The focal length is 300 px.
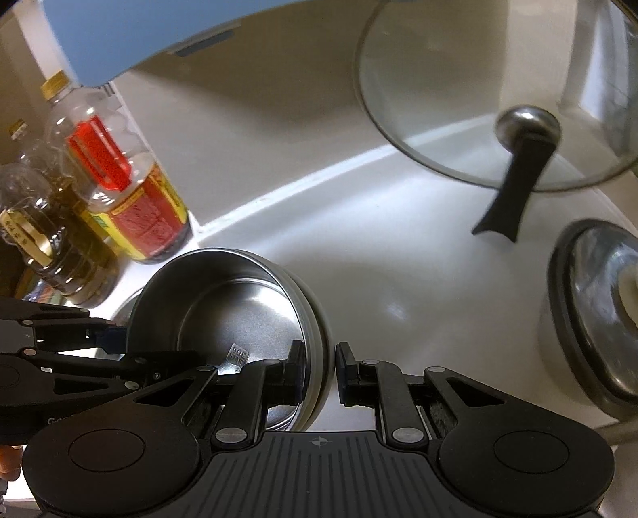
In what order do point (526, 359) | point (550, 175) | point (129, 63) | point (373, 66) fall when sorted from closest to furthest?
point (129, 63)
point (526, 359)
point (373, 66)
point (550, 175)

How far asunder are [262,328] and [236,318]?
0.68 inches

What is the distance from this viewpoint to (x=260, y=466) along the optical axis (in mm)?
47

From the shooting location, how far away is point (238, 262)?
159 mm

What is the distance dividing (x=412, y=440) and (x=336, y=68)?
31.8 cm

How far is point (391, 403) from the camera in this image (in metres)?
0.07

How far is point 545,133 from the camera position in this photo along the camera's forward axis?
198 millimetres

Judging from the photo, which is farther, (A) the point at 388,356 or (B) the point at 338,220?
(B) the point at 338,220

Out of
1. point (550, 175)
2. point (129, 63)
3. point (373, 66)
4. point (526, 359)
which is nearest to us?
point (129, 63)

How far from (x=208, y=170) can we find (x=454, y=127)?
349 mm

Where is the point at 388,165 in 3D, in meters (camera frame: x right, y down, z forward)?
(0.090, -0.123, 0.381)

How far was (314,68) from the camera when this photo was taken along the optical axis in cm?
26.0

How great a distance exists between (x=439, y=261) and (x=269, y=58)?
272 millimetres

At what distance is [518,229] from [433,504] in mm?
368

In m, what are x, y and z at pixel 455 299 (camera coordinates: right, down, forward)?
(0.143, 0.040, 0.295)

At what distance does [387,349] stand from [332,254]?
0.417ft

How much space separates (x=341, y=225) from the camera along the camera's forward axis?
376 millimetres

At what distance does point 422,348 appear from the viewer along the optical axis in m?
0.27

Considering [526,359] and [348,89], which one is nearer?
[526,359]

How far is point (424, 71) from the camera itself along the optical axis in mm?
317

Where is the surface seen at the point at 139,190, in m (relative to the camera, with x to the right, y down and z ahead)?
(-0.210, -0.084, 0.310)

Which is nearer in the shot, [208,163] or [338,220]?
[208,163]

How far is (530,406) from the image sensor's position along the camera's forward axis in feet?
0.19
